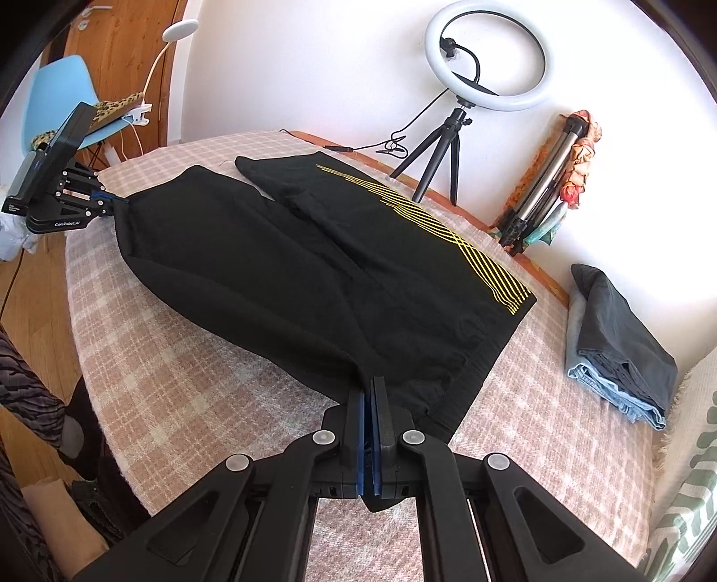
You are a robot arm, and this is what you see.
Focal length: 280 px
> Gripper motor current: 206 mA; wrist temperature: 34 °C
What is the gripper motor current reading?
The gripper motor current is 206 mA.
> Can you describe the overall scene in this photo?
Two black grippers are holding a dark garment with yellow lines over a surface covered in pink and white checked fabric. A ring light and a small stack of folded clothes are also on the surface, near a white wall. A light blue chair and a wooden door are in the background.
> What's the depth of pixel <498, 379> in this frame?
24.4 centimeters
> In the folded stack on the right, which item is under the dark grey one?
A light blue folded garment
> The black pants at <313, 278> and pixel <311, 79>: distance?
72.2 centimeters
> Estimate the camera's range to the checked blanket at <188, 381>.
16.1 centimeters
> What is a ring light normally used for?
It gives even lighting for taking photos or recording video.
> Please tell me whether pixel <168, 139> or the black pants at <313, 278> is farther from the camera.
pixel <168, 139>
